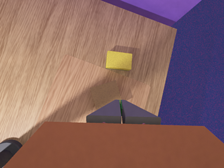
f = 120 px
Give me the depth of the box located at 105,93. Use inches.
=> 17.1
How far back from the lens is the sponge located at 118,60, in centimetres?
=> 45.8
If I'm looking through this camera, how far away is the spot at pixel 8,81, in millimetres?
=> 425
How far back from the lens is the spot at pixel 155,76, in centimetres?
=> 51.3
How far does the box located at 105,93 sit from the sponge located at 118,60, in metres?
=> 0.131
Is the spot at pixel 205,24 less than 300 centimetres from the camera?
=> Yes
